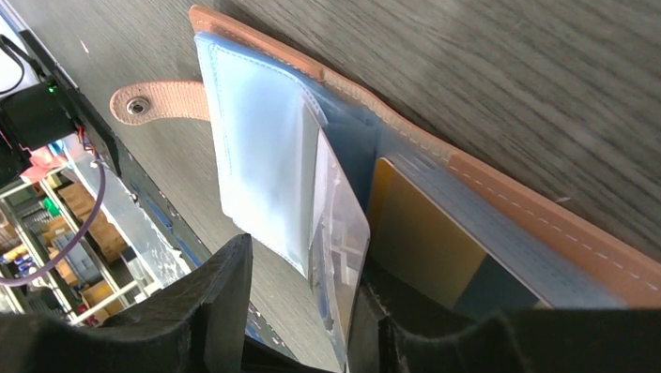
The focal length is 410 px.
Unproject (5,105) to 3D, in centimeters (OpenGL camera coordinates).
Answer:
(-32.6, 8.2, -38.4)

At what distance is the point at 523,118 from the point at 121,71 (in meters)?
0.260

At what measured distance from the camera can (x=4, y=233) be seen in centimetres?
344.5

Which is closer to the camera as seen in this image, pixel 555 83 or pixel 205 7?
pixel 555 83

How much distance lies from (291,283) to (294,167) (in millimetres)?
115

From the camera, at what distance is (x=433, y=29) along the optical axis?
0.087 meters

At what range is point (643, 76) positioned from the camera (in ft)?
0.215

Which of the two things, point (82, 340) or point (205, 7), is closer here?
point (82, 340)

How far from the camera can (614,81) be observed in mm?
69

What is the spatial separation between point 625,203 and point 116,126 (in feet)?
1.257

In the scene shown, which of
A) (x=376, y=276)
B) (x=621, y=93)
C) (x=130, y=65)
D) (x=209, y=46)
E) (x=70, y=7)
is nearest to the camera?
(x=621, y=93)

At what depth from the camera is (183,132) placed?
0.234 meters

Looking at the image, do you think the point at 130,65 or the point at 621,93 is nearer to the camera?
the point at 621,93

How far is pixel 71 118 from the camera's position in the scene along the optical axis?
42.2 centimetres

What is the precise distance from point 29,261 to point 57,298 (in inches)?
18.07

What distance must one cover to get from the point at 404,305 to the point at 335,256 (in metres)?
0.039

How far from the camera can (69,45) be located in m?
0.331

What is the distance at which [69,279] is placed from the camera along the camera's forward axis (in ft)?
11.144

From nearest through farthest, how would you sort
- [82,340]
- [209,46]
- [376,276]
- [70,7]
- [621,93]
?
1. [82,340]
2. [621,93]
3. [376,276]
4. [209,46]
5. [70,7]

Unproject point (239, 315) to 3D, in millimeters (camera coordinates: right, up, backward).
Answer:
(-27, -38, -117)

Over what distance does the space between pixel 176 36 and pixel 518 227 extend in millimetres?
156

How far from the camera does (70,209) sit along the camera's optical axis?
379.5 centimetres

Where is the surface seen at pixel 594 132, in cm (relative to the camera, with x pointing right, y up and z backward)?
(4.6, 0.9, -7.5)
